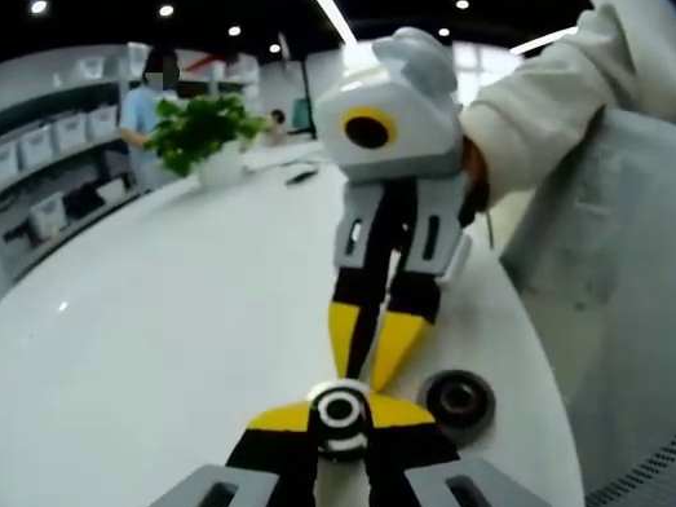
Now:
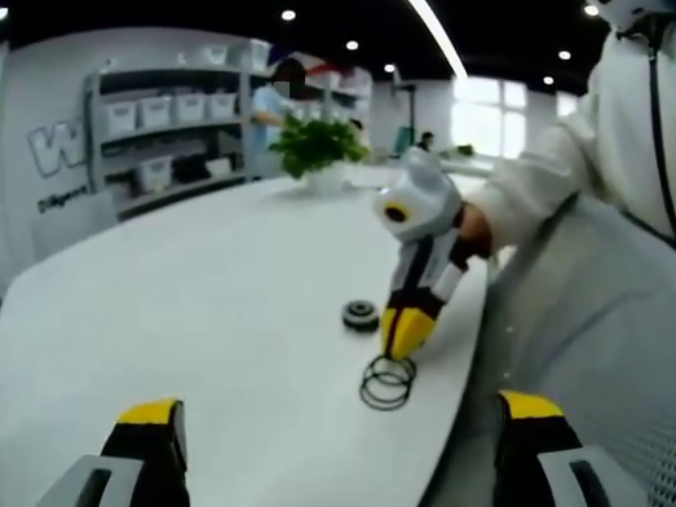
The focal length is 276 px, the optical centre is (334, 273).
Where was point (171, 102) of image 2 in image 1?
[50, 131]
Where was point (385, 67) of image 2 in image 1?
[271, 48]
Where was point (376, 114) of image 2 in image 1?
[266, 96]
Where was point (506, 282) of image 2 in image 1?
[523, 246]
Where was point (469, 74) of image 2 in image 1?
[359, 39]
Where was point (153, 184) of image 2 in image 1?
[48, 228]
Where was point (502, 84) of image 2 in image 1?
hidden
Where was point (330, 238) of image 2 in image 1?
[234, 242]
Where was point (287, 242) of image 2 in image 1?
[174, 266]
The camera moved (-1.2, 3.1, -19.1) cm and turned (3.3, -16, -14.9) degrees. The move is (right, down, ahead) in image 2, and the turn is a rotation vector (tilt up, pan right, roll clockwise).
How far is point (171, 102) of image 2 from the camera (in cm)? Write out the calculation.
Match in image 1: (50, 131)
Lens distortion: too large to triangulate
Depth ≈ 165.0 cm
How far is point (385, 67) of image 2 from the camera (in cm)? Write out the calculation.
Match in image 1: (271, 48)
Lens distortion: too large to triangulate
Depth ≈ 419.8 cm
